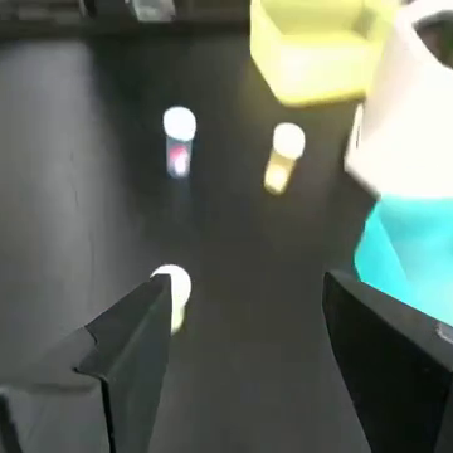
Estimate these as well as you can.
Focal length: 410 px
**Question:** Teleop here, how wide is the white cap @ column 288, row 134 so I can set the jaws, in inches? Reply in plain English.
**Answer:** I'd put it at 1.1 in.

